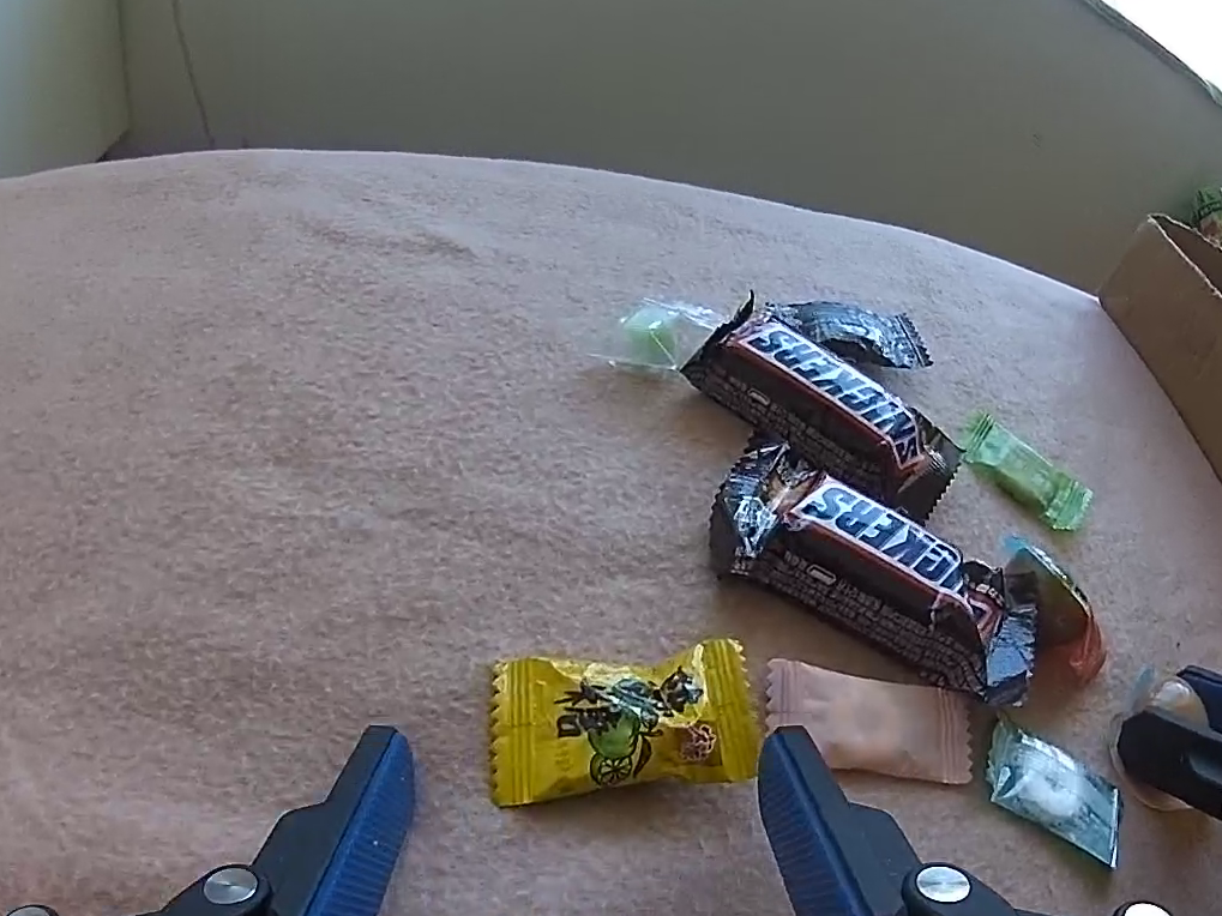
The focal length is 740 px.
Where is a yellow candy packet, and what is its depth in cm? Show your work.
Position in the image: (577, 725)
Edge pixels: (490, 735), (751, 705)
Span in the image = sqrt((751 - 490)^2 + (735 - 705)^2) = 263 px
True span: about 4.7 cm
Depth = focal length * true span / span in the image = 740 * 4.7 / 263 = 13.2 cm
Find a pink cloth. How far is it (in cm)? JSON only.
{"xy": [50, 547], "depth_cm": 13.1}
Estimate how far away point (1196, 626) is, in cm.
18.1
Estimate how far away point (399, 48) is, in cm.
50.2
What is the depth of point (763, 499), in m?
0.16
